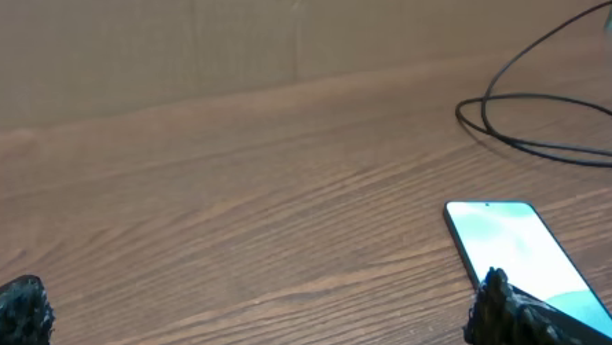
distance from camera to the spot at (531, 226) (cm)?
38.1 centimetres.
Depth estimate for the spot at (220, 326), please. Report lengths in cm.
30.0 centimetres.
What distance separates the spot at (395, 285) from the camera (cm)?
33.6 centimetres.
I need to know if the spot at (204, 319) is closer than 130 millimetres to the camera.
No.
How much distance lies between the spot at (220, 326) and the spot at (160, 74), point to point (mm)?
374 millimetres.
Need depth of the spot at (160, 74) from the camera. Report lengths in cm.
56.4 centimetres.
